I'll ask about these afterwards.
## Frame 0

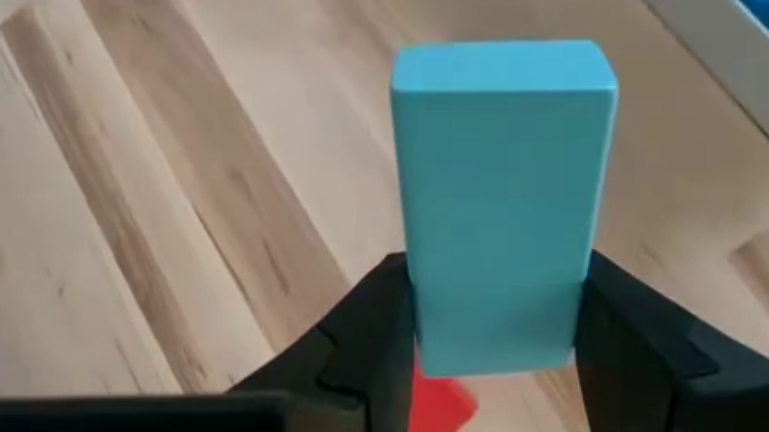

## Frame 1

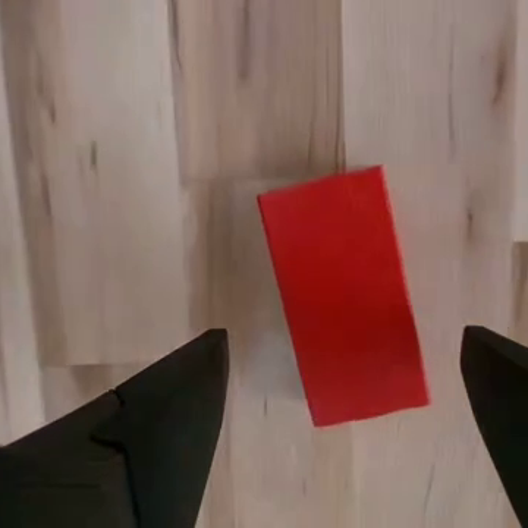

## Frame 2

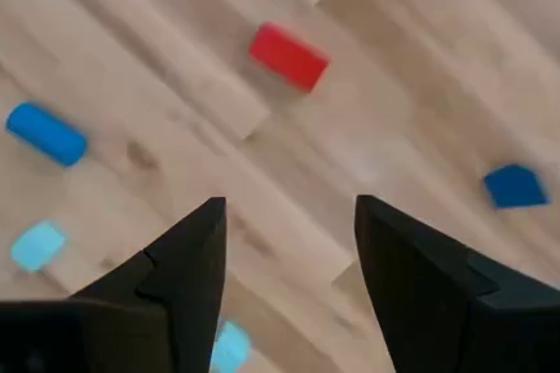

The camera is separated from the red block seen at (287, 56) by 33.7 cm.
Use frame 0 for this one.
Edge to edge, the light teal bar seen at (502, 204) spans 2.9 cm.
